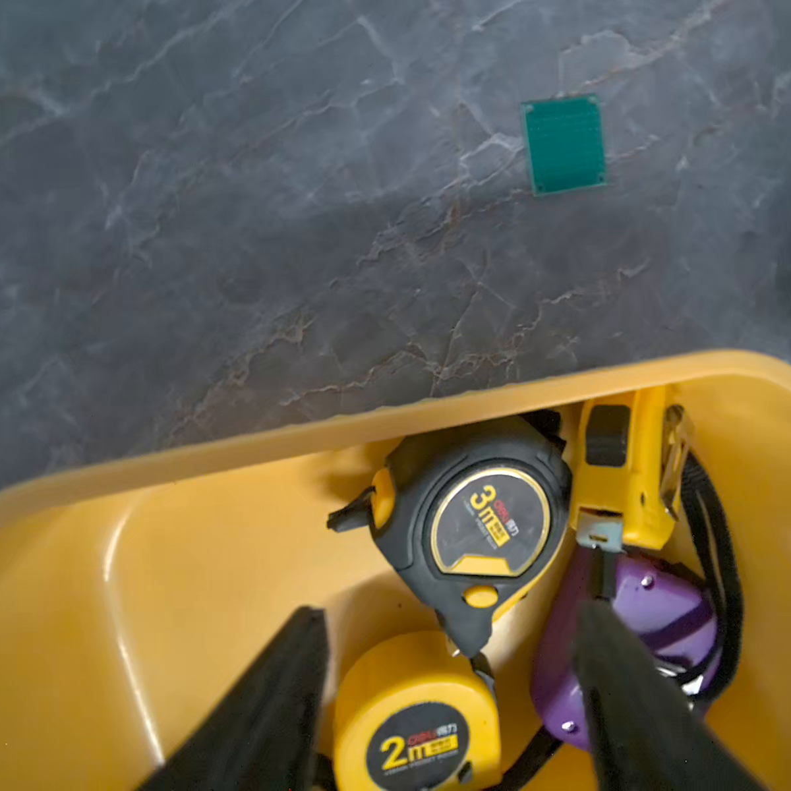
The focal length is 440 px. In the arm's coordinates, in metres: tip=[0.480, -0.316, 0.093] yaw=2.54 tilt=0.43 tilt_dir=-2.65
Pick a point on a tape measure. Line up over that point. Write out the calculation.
Tape measure: at (463, 503)
Spot straight below the gripper: (416, 552)
Error right in the picture ~ 0.013 m
Error up in the picture ~ 0.014 m
Picture right, in the arm's axes = (cos(yaw), sin(yaw)) = (cos(2.54), sin(2.54)) = (-0.824, 0.566)
Picture up, in the arm's axes = (-sin(yaw), cos(yaw)) = (-0.566, -0.824)
Move = error right * picture right + error up * picture up = 0.013 * (-0.824, 0.566) + 0.014 * (-0.566, -0.824) = (-0.019, -0.004) m
New position = tip + move = (0.480, -0.316) + (-0.019, -0.004) = (0.461, -0.320) m
Length of the move = sqrt((-0.019)**2 + (-0.004)**2) = 0.019 m
Already lined up (within 0.02 m)? 0.019 < 0.02, so yes
